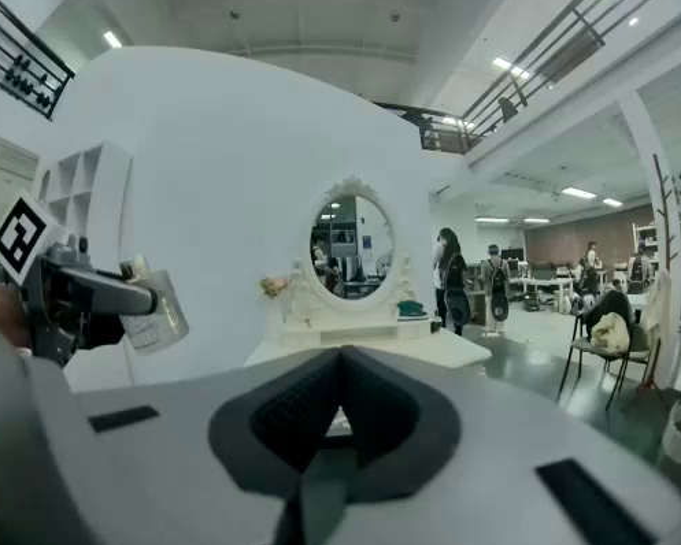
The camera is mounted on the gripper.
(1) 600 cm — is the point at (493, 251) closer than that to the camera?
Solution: yes
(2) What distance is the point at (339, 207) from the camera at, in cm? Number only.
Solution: 110.9
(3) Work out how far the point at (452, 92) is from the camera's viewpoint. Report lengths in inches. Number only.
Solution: 125.1
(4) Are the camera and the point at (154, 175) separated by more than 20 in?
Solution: yes
